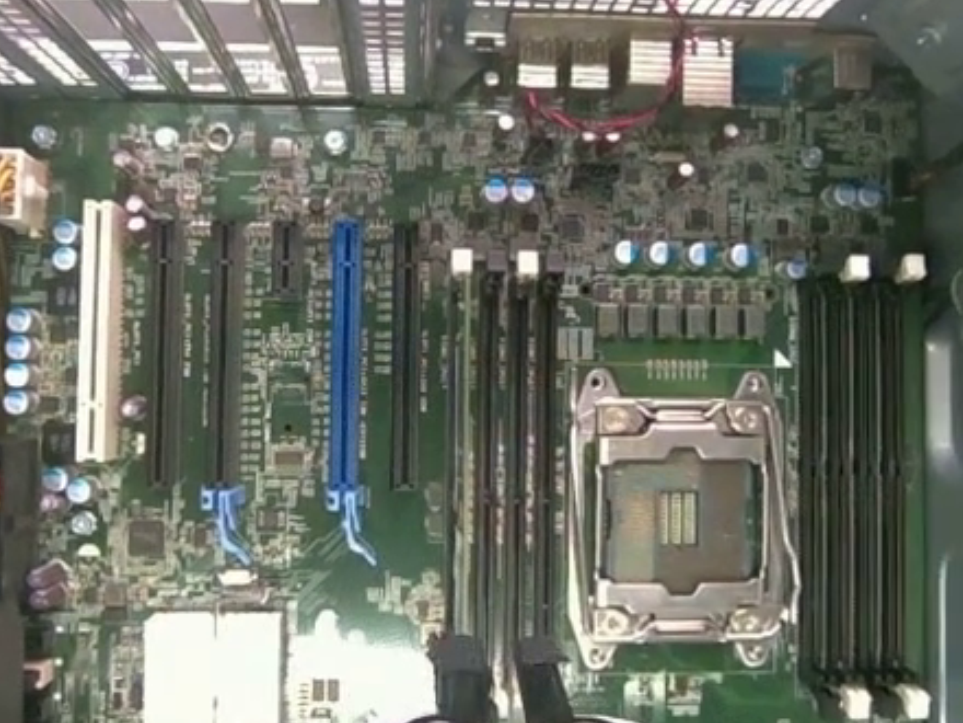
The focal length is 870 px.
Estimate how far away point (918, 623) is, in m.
0.307
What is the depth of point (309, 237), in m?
0.301
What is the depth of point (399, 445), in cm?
29.7
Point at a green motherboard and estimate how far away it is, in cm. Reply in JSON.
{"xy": [375, 310], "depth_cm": 30.2}
